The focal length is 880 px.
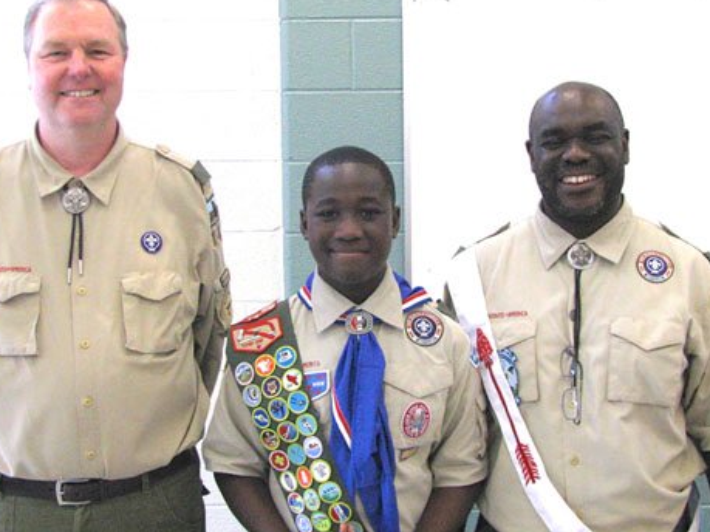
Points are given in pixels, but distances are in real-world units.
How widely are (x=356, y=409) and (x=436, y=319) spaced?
24 cm

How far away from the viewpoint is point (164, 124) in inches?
101

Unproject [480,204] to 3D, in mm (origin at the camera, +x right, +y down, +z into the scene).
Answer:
(360, -175, 2517)

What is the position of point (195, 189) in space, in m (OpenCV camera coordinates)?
(-0.32, -0.15, 1.76)

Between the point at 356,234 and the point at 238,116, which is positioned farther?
the point at 238,116

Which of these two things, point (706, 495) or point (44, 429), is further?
point (706, 495)

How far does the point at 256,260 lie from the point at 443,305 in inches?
38.1

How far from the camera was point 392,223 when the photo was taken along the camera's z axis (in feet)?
5.29

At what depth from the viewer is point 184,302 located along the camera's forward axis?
1.69 meters

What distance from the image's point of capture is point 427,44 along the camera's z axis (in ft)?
8.13

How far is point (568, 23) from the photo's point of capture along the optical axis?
2481 millimetres

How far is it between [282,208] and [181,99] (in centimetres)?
43

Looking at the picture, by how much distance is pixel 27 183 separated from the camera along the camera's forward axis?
5.43ft

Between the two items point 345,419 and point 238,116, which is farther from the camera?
point 238,116

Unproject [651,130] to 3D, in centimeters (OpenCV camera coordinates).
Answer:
(85, -39, 251)

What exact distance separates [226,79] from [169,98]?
17cm

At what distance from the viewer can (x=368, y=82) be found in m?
2.50

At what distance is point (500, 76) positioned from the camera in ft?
8.16

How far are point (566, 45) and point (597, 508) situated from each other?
4.70 ft

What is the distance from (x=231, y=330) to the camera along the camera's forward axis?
1.67m

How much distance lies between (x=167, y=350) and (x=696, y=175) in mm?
1646
